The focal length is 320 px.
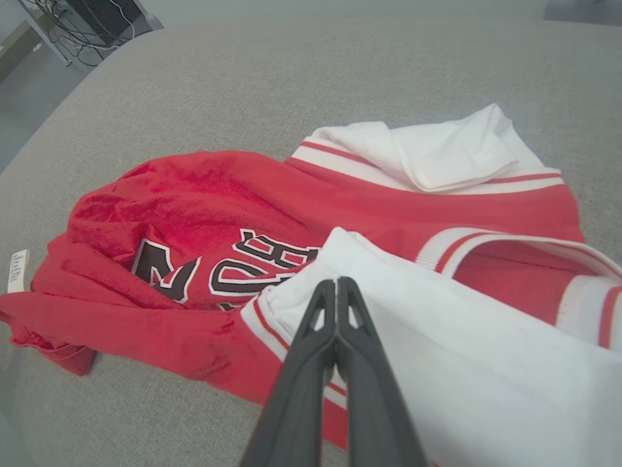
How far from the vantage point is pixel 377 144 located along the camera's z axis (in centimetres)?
19.3

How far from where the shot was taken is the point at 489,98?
222mm

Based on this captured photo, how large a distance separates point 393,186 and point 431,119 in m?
0.078

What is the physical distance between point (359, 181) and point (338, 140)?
0.113ft

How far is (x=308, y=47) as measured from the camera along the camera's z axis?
334mm

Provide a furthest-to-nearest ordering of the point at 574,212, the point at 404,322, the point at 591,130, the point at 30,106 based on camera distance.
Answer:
the point at 30,106 → the point at 591,130 → the point at 574,212 → the point at 404,322

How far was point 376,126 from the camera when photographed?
8.09 inches

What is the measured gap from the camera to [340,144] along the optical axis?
20.8cm

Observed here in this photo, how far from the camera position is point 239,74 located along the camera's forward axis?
0.337 m

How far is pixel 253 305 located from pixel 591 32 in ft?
1.073

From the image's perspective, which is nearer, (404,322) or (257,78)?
(404,322)

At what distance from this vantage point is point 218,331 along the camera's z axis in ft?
0.506

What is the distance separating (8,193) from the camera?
14.61 inches

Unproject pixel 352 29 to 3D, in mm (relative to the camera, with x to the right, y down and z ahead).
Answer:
(44, -213, 331)

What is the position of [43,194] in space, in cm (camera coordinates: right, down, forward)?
(-27.0, -3.9, 33.5)

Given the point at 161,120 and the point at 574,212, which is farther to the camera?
the point at 161,120

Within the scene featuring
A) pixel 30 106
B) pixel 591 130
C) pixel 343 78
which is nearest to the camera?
pixel 591 130

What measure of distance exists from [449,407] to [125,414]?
7.45 inches

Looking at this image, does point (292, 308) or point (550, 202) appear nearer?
point (292, 308)

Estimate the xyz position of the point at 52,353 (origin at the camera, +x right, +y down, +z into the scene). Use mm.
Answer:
(-166, 77, 212)

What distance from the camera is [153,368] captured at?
0.661 ft

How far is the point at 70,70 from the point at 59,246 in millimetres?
1846

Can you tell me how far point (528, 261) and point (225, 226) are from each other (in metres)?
0.173
